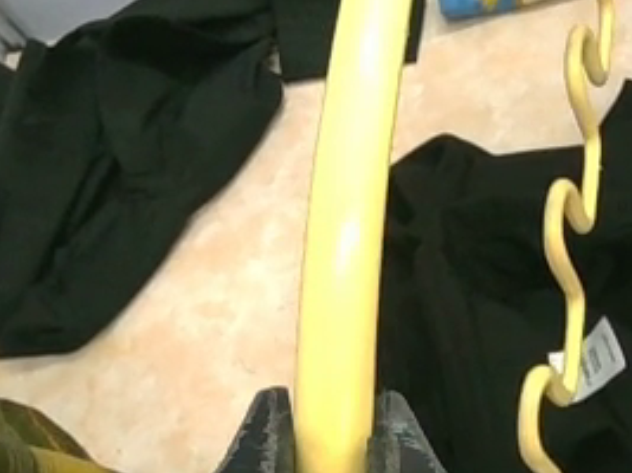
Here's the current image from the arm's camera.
<question>Need the closer of the surface at (110,98) and the surface at (318,464) to the camera.</question>
<answer>The surface at (318,464).</answer>
<question>Which one is more in the foreground, the surface at (237,365) or the surface at (453,389)?</question>
<answer>The surface at (453,389).</answer>
<question>Tell me the distance between the camera and the surface at (13,53).</question>
<answer>~104.8 centimeters.</answer>
<question>Judging from the image, how far is the surface at (237,365) from the surface at (337,209)?</question>
<answer>~52.1 centimeters.</answer>
<question>Depth estimate for the surface at (114,379), please.</question>
<answer>~67.8 centimeters.</answer>
